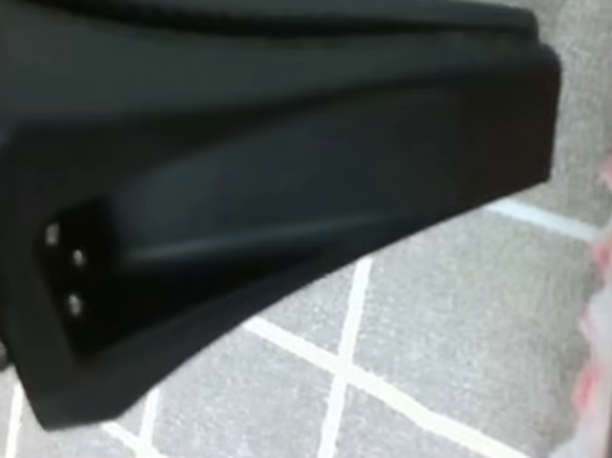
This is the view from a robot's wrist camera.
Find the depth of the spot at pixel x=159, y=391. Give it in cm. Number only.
22.2
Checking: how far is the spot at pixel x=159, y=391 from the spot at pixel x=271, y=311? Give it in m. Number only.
0.040
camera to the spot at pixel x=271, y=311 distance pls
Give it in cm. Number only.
19.8
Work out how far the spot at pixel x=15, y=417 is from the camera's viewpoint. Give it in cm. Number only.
26.1
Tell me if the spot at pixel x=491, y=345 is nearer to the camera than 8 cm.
no
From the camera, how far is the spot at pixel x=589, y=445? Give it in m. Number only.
0.151
